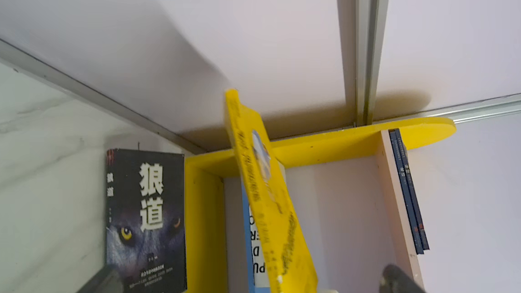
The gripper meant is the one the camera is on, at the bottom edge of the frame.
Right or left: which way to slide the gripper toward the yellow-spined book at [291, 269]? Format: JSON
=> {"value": "right"}
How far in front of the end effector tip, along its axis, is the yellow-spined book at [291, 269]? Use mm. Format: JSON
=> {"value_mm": 133}
